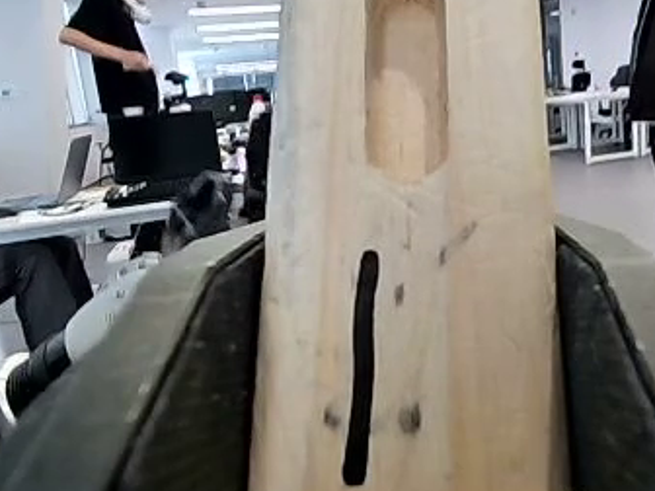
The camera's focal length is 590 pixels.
the point at (431, 65) observed depth: 80mm
camera range to the point at (279, 449): 76mm
3D distance between the point at (431, 65) and the point at (511, 10): 13mm
camera depth of the point at (346, 378): 74mm
camera-to-point at (511, 10) distance: 78mm
the point at (160, 349) distance to camera: 64mm
the point at (505, 260) depth value: 73mm
d(the point at (160, 349), the point at (279, 449)): 21mm
